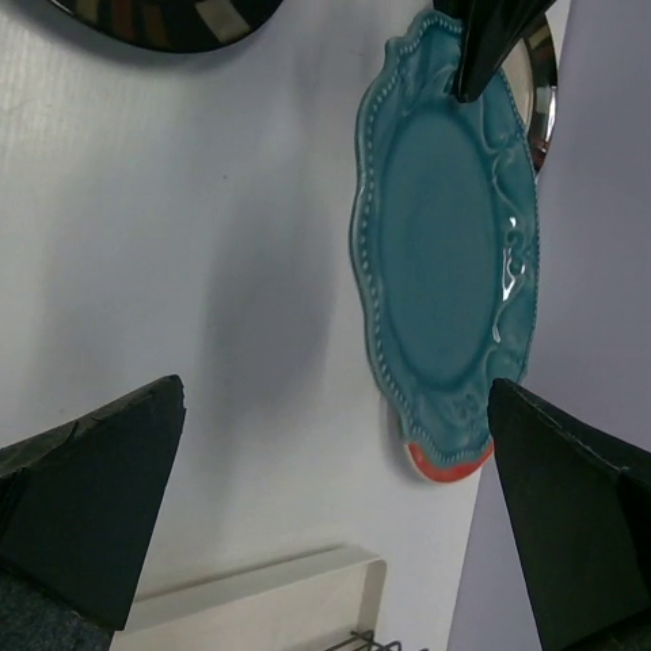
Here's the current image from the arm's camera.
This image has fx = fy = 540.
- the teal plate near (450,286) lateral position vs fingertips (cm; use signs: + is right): 5.3
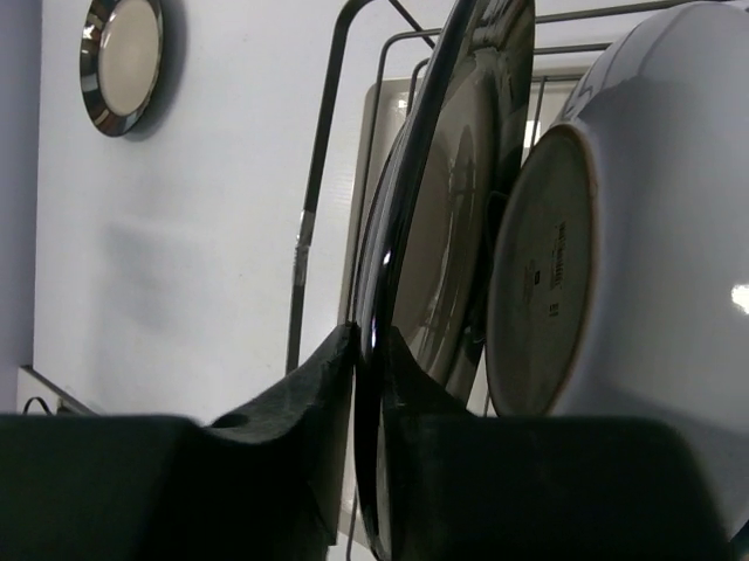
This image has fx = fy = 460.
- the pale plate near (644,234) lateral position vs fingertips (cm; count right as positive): 7.3
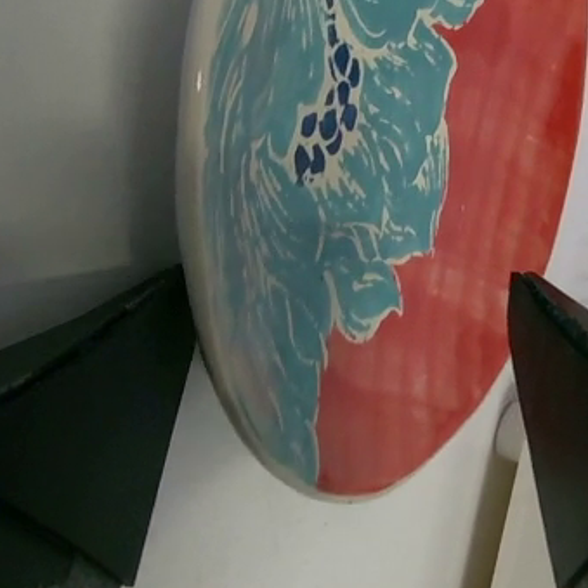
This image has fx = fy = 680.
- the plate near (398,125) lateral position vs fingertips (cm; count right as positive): 1.1
